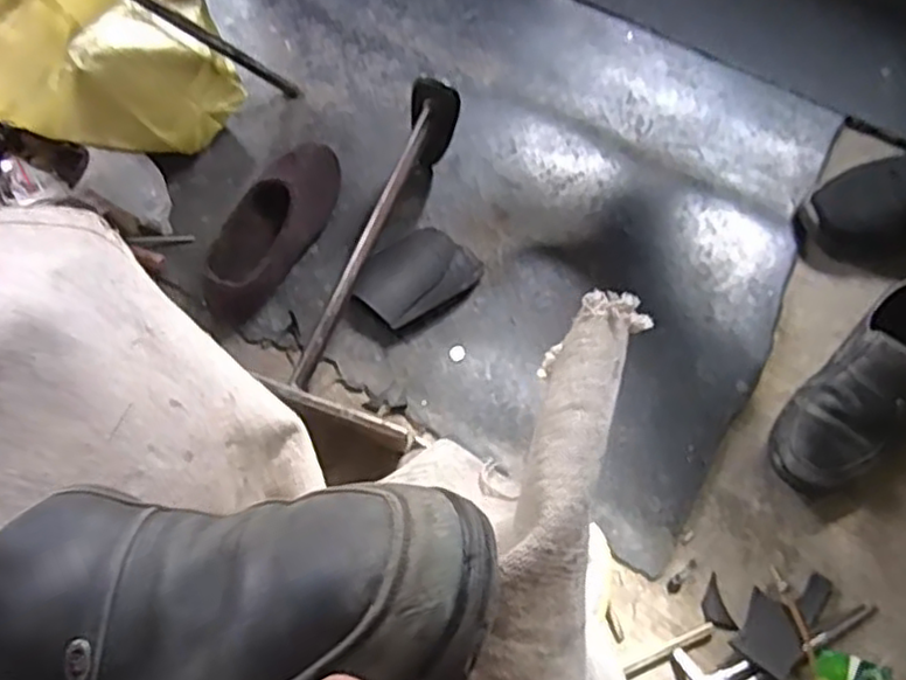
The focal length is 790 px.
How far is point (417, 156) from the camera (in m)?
0.791
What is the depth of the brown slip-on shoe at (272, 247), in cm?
87.6
